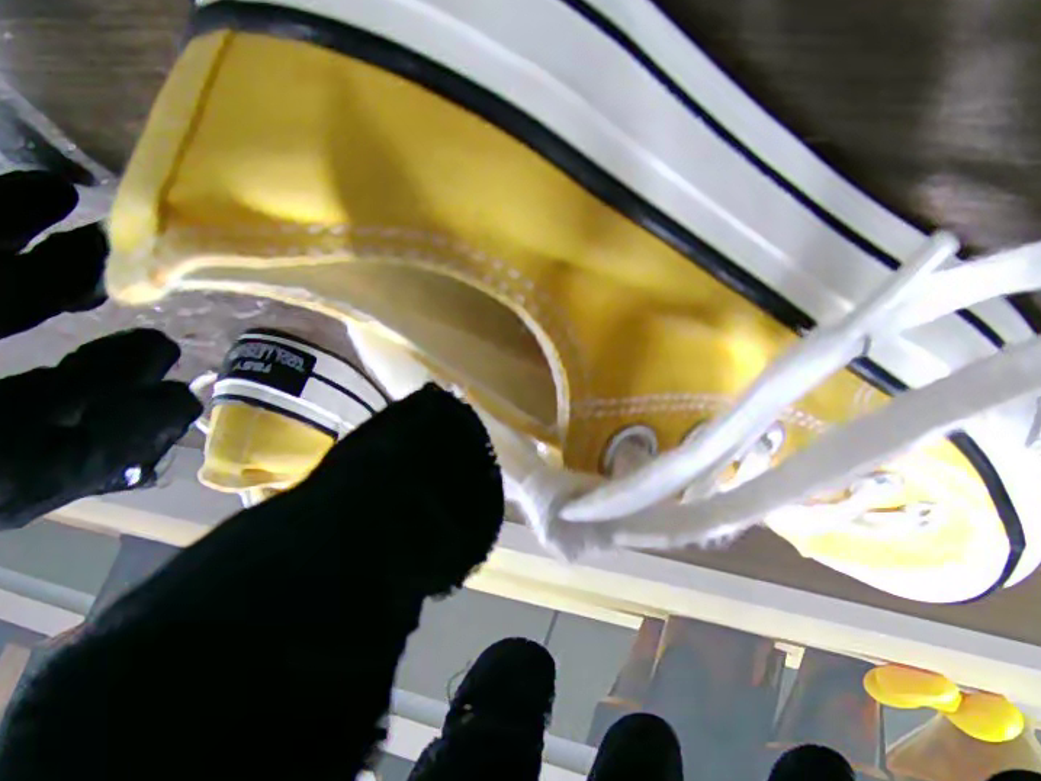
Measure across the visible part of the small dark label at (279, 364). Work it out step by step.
True size ≈ 3.7 cm
Endpoints: (229, 352), (311, 372)
Apparent size = √((311 − 229)² + (372 − 352)²) = 84 px
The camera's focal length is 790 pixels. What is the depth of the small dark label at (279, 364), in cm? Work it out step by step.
Distance = focal length × true size / apparent size = 790 × 3.7 / 84 = 34.8 cm
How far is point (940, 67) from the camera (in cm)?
12.3
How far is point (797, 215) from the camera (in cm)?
13.7
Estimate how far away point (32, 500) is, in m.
0.192
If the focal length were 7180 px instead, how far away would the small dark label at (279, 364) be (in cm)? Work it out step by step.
Distance = focal length × true size / apparent size = 7180 × 3.7 / 84 = 316.3 cm
